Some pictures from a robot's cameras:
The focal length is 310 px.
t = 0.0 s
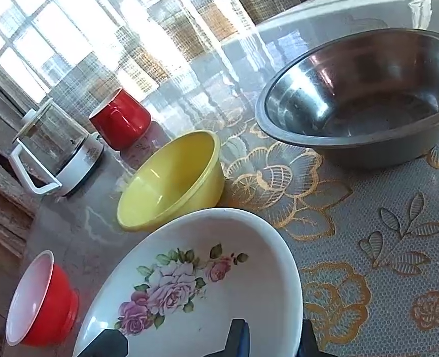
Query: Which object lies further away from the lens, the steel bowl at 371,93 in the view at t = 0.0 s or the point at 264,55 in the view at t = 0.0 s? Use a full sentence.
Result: For the steel bowl at 371,93 in the view at t = 0.0 s versus the point at 264,55 in the view at t = 0.0 s, the deeper object is the point at 264,55 in the view at t = 0.0 s.
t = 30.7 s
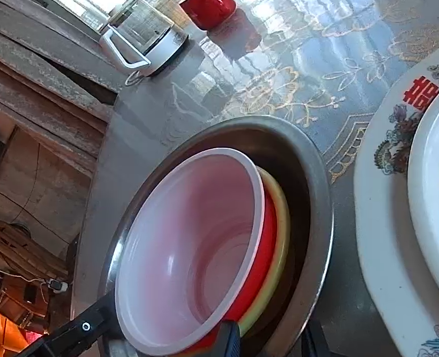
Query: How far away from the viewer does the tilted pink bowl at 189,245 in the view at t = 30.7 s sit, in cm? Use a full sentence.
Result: Seen from the camera, the tilted pink bowl at 189,245 in the view at t = 30.7 s lies at a depth of 19.4 centimetres.
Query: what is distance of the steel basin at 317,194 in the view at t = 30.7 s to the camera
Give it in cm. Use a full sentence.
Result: The estimated depth of the steel basin at 317,194 in the view at t = 30.7 s from the camera is 12.1 centimetres.
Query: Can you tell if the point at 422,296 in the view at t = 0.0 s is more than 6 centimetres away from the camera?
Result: Yep.
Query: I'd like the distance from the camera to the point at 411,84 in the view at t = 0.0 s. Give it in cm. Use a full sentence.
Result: The point at 411,84 in the view at t = 0.0 s appears at a camera distance of 21.6 centimetres.
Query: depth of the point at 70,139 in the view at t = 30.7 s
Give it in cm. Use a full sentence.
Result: Seen from the camera, the point at 70,139 in the view at t = 30.7 s lies at a depth of 117.9 centimetres.
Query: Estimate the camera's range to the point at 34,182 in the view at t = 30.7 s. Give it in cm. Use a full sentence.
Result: The z-distance from the camera to the point at 34,182 in the view at t = 30.7 s is 139.3 centimetres.
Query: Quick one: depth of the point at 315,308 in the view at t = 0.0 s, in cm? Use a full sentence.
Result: From the lens, the point at 315,308 in the view at t = 0.0 s is about 15.7 centimetres away.
